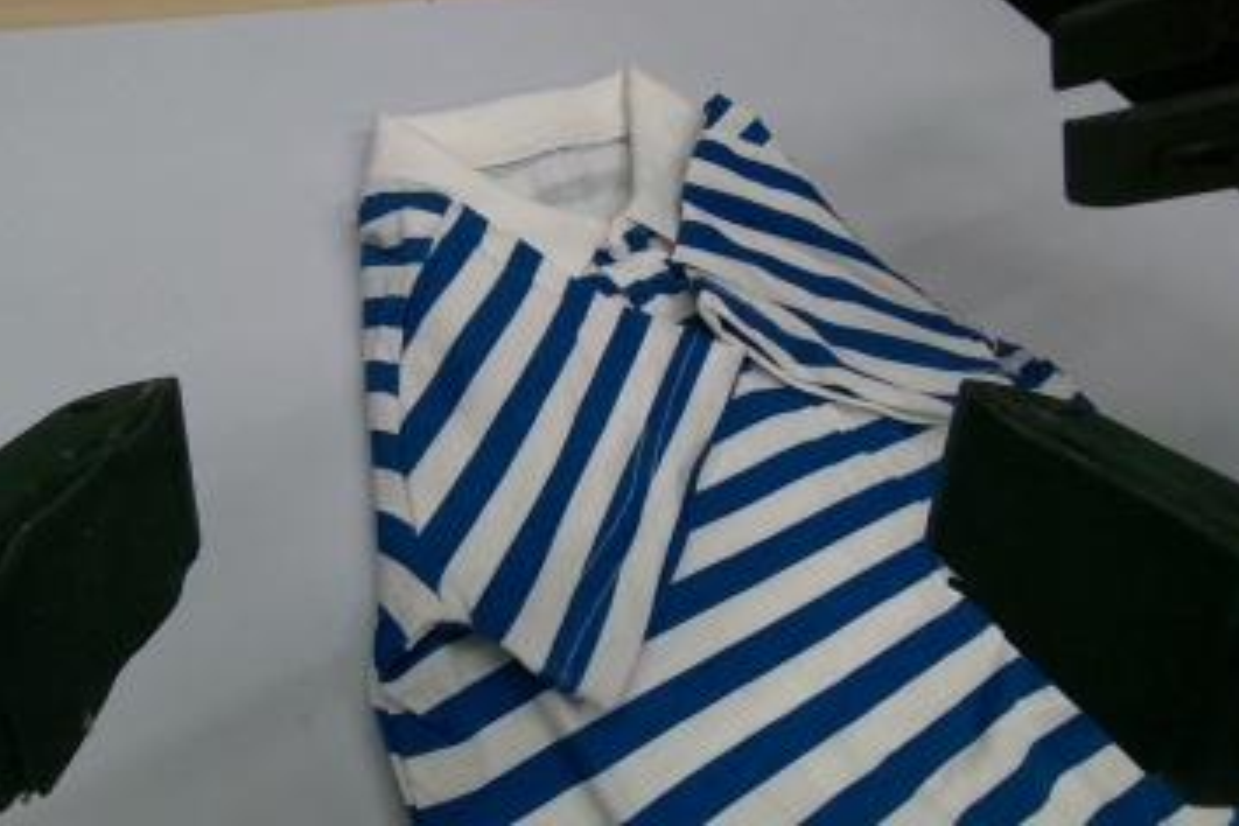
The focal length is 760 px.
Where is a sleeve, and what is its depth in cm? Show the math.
Pixel: (558, 397)
Endpoints: (395, 411), (676, 509)
Apparent span = sqrt((676 - 395)**2 + (509 - 411)**2) = 298 px
True span ~ 7.7 cm
Distance = focal length * true span / apparent span = 760 * 7.7 / 298 = 19.6 cm
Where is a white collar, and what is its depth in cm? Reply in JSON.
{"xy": [428, 148], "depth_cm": 23.8}
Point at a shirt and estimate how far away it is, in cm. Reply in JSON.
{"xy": [687, 645], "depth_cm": 18.3}
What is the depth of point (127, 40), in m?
0.246
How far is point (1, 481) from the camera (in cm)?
6.7
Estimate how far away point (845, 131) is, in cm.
33.1
